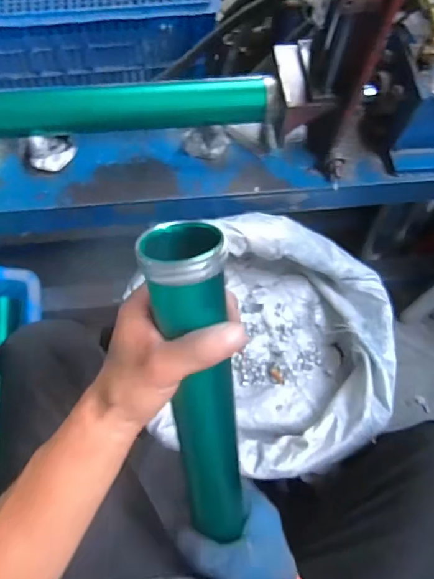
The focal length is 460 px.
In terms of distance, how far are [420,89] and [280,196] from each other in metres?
0.203

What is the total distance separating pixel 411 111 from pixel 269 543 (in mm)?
513

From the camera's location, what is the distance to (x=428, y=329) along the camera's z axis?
1.055 m

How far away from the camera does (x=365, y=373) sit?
659 millimetres

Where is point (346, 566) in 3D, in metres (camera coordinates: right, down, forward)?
(0.130, 0.278, 0.467)

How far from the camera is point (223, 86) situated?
57.3 centimetres

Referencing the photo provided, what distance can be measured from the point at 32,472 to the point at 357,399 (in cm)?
45.3

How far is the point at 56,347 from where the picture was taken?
532mm

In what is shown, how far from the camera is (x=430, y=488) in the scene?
1.640 ft

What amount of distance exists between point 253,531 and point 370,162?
477 mm

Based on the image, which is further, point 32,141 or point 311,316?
point 311,316

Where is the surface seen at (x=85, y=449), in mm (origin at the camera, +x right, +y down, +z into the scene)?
(-90, 109, 318)

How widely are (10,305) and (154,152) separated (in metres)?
0.356

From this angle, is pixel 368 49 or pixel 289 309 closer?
pixel 368 49

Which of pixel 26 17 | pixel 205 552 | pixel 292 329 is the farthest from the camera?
pixel 26 17

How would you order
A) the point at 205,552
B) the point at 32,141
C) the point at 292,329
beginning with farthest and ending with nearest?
the point at 292,329 → the point at 32,141 → the point at 205,552

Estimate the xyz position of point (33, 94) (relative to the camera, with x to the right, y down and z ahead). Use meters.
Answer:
(-0.221, -0.235, 0.561)

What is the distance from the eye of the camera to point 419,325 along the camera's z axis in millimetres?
1058

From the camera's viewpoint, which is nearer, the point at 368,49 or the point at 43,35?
the point at 368,49

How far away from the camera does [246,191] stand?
0.608 meters

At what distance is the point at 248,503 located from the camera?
463 millimetres

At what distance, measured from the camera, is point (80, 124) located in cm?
60.4

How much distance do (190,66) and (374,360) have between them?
0.635 metres
